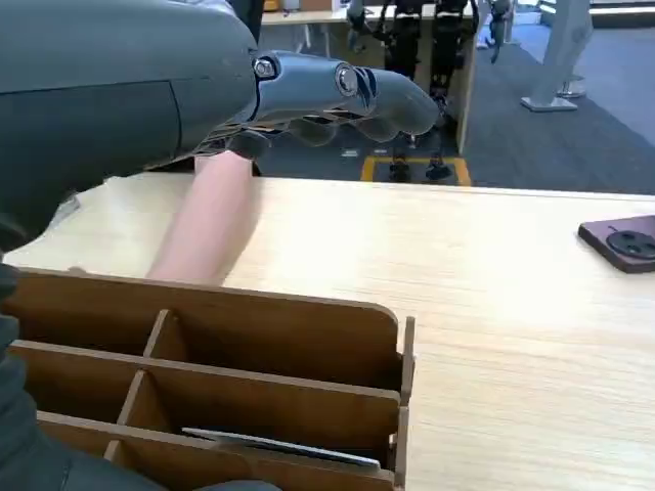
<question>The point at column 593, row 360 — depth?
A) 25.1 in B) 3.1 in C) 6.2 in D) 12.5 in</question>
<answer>D</answer>
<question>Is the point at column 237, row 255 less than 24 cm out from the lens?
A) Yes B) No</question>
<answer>B</answer>
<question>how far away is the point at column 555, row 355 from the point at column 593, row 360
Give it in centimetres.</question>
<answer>2.4 cm</answer>
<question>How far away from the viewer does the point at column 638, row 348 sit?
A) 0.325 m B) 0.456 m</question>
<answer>A</answer>
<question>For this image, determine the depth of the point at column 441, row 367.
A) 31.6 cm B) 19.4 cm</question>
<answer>A</answer>
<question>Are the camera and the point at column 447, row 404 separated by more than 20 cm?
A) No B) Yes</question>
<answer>B</answer>
